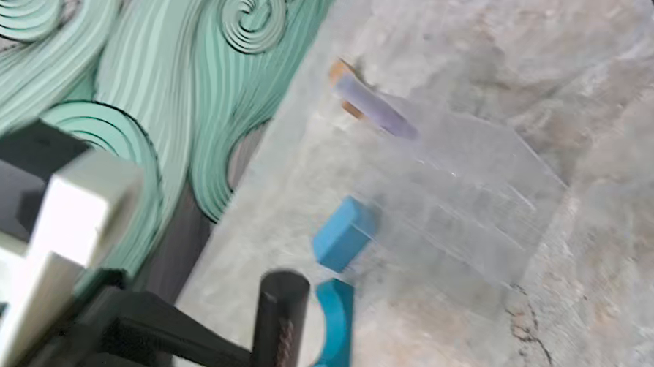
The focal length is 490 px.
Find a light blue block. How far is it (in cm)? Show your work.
Location: (348, 229)
Edge pixels: (322, 264), (366, 207)
Span in the image = √((366 - 322)² + (264 - 207)²) = 72 px
True span ≈ 5.8 cm
Distance = focal length · true span / span in the image = 490 · 5.8 / 72 = 39.5 cm
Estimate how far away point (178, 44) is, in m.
0.65
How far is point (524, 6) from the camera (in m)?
0.37
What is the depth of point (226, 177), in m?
0.71
